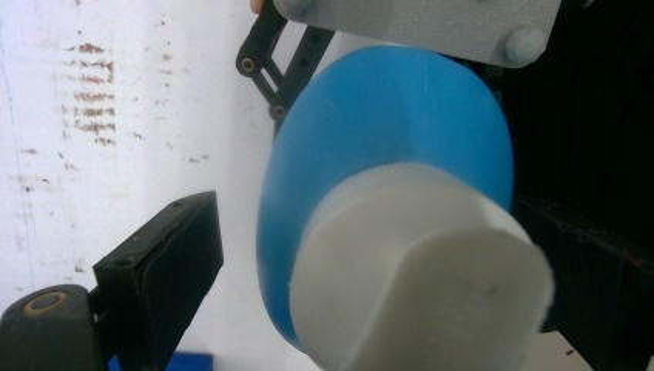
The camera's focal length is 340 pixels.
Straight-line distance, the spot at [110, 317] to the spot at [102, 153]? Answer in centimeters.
approx 25 centimeters

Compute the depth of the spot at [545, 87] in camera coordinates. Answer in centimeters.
Looks like 36 centimeters.

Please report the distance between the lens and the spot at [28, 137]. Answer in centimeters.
It's about 26 centimeters away.

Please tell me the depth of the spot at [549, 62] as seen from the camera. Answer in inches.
14 inches, roughly.

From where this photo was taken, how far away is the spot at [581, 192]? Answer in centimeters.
Maybe 34 centimeters.

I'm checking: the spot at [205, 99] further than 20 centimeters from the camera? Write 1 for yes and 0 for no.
1

